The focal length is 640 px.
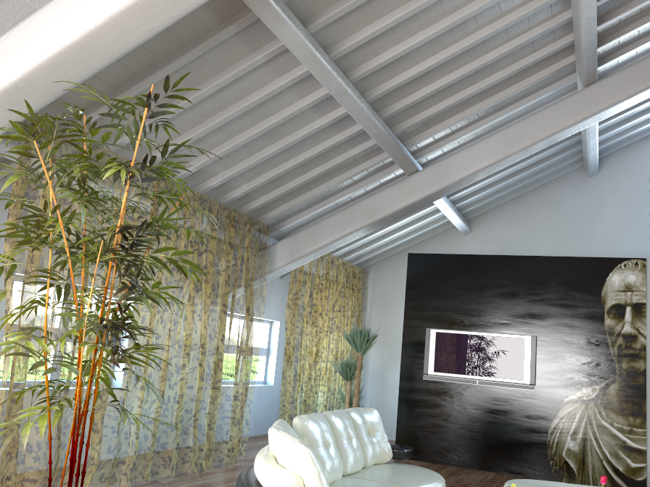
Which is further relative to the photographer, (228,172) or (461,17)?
(228,172)

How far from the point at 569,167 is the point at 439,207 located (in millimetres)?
2465

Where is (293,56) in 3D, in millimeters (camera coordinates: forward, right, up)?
(4864, -240, 1423)

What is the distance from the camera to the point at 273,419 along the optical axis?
9.39 meters

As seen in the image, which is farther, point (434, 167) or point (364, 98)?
point (434, 167)

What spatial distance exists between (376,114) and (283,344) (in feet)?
15.7

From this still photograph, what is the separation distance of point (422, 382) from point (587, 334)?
6.74 ft

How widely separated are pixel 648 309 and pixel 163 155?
6157 millimetres

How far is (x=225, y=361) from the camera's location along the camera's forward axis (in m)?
10.9

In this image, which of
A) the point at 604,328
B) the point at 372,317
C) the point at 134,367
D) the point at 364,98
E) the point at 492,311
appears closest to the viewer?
the point at 364,98

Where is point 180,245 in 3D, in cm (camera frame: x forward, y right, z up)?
(1028, -231, -3)

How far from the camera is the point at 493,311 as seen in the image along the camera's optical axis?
7.97 metres

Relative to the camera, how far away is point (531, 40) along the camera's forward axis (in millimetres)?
5712

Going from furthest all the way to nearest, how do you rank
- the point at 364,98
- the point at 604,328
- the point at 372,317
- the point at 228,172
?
1. the point at 372,317
2. the point at 604,328
3. the point at 228,172
4. the point at 364,98

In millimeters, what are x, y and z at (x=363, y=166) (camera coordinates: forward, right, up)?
(6988, 422, 841)

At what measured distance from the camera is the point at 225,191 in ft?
21.4

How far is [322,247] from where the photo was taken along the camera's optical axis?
7293 millimetres

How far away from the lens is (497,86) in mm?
6421

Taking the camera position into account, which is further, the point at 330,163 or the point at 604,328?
the point at 604,328

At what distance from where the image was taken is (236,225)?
34.0ft

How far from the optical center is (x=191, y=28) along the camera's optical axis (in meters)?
4.23

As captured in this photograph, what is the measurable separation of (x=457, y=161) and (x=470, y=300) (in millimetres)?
2072

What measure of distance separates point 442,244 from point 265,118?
5260 millimetres
